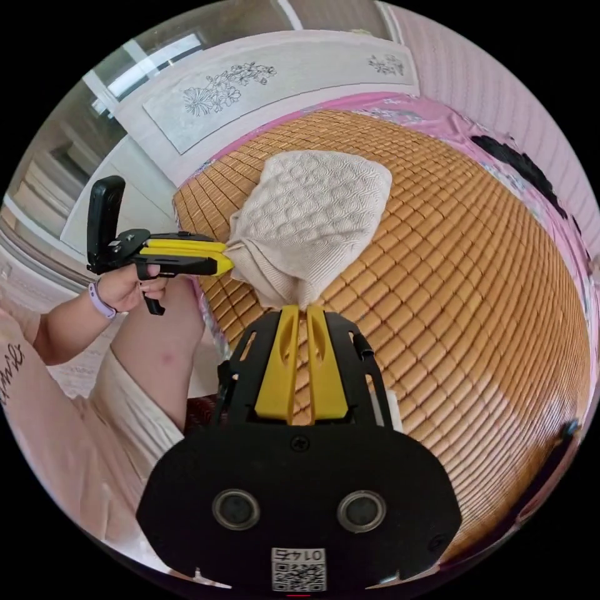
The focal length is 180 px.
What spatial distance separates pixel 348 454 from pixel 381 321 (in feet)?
0.714

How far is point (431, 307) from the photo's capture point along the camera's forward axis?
0.218 metres

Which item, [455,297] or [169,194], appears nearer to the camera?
[455,297]

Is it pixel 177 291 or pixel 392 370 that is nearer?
pixel 392 370

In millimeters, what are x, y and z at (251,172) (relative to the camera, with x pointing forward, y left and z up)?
(461, 158, 427)

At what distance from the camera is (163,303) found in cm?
33.4

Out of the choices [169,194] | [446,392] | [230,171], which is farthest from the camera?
[169,194]

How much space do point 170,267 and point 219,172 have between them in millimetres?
621

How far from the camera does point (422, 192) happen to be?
294mm

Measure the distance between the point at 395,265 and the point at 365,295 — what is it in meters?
0.073

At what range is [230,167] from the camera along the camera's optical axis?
52.1 centimetres

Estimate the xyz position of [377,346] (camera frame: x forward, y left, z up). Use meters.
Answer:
(0.222, -0.104, -0.057)

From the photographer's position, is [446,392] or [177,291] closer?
[446,392]

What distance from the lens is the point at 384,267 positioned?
0.256 meters

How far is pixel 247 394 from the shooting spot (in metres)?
0.063

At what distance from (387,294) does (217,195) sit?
561 mm

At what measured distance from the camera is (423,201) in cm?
28.5

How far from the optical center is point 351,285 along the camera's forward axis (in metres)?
0.260

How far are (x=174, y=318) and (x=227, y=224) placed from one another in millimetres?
262

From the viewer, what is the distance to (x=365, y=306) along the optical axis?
0.805 feet

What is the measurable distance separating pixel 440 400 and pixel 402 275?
19.6cm

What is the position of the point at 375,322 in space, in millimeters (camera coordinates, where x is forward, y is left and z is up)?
(235, -106, -25)

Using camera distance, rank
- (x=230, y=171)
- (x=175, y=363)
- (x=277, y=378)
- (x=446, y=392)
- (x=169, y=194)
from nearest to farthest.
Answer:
(x=277, y=378) → (x=446, y=392) → (x=175, y=363) → (x=230, y=171) → (x=169, y=194)
